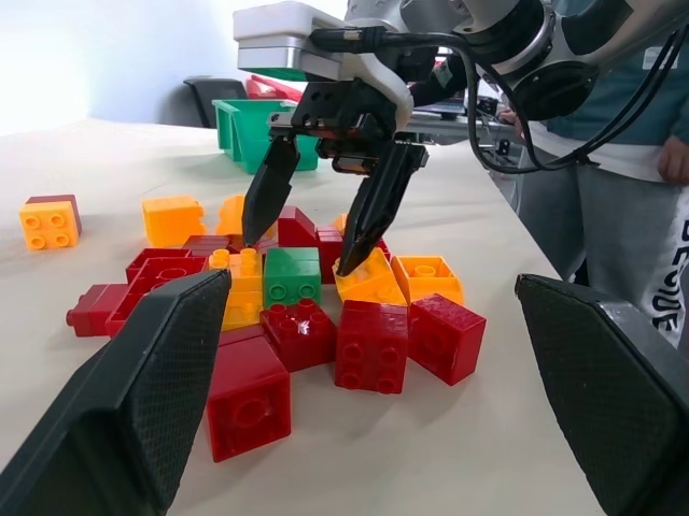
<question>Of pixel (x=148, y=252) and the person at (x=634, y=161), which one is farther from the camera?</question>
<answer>The person at (x=634, y=161), by depth.</answer>
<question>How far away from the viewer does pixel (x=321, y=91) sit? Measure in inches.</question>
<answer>Pixel (x=321, y=91) sits about 9.4 inches away.</answer>
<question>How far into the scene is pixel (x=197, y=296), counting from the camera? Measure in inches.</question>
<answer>The camera is 3.2 inches from pixel (x=197, y=296).</answer>
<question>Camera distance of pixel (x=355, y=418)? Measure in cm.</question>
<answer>Pixel (x=355, y=418) sits about 17.2 centimetres away.</answer>
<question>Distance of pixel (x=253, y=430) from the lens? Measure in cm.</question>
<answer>It's about 15.0 centimetres away.</answer>
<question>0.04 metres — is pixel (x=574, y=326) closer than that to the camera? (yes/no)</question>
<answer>no</answer>
